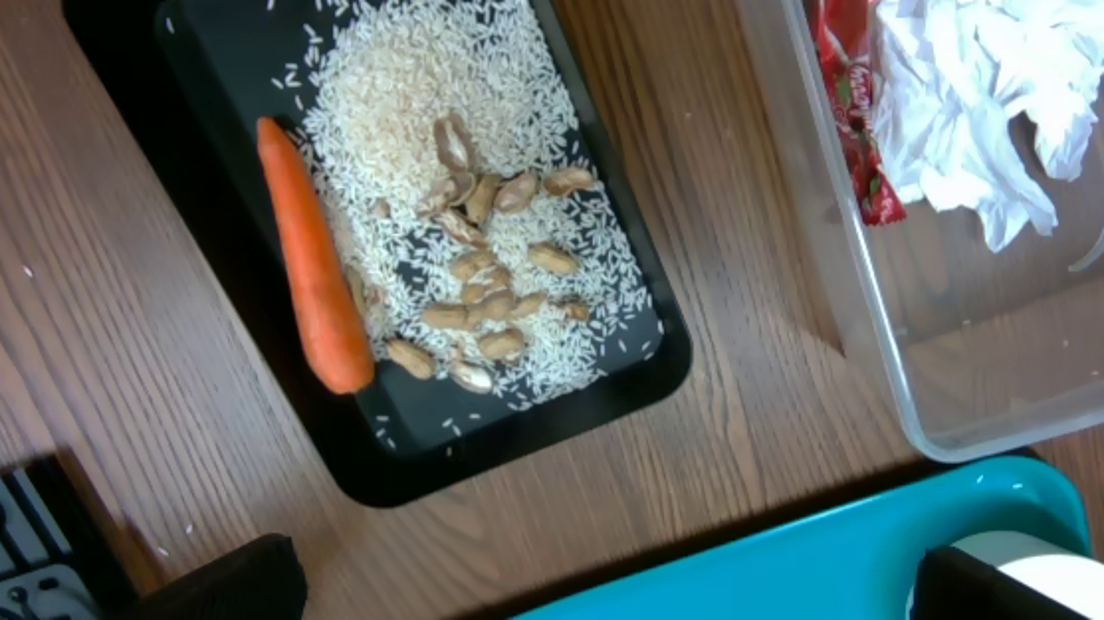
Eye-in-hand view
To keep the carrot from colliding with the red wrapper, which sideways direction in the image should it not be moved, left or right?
right
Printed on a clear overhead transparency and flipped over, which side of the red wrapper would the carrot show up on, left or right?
right
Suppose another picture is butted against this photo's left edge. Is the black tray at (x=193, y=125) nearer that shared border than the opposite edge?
yes
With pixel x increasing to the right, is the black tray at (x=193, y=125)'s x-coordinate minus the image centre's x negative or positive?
negative
